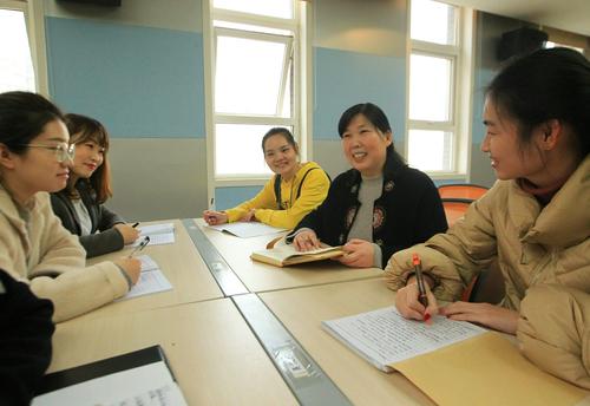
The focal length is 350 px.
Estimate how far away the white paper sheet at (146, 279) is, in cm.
108.9
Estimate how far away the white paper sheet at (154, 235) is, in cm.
189.8
